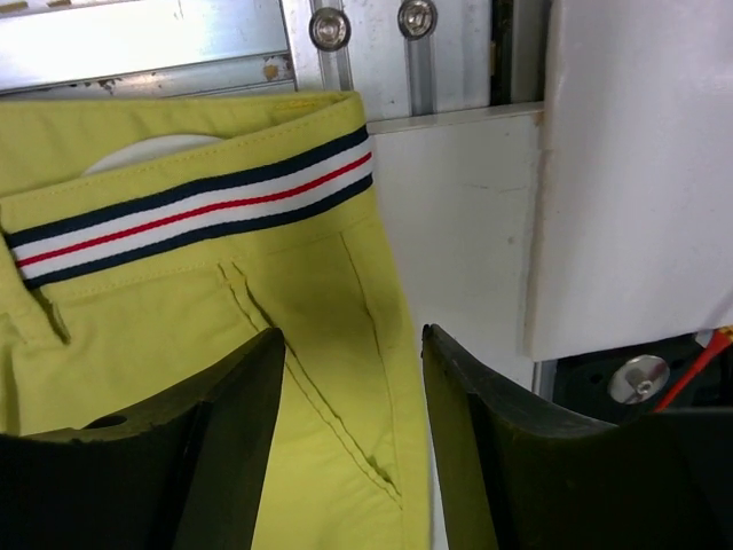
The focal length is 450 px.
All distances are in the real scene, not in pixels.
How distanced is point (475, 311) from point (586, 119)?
0.08 m

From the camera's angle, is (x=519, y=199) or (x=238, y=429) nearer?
(x=238, y=429)

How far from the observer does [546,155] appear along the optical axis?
0.533ft

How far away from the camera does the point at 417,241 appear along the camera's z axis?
0.17 metres

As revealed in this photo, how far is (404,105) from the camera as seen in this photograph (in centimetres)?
16.7

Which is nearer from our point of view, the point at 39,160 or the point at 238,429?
the point at 238,429

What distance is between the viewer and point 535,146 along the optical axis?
0.16 meters

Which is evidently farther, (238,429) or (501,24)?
(501,24)

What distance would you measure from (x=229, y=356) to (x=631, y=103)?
15.5 cm

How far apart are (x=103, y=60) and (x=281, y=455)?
171mm

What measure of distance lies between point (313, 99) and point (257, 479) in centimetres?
11.4

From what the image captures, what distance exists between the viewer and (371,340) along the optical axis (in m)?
0.19

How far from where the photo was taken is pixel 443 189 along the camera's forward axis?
0.17 m

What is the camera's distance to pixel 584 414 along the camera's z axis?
23.7 centimetres

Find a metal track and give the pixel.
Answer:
[364, 78]

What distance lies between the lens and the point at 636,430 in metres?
0.03

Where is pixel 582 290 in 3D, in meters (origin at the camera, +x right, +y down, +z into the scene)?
(0.090, 0.005, 0.191)

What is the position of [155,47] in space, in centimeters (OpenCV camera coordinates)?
(-7.0, -7.6, 14.7)
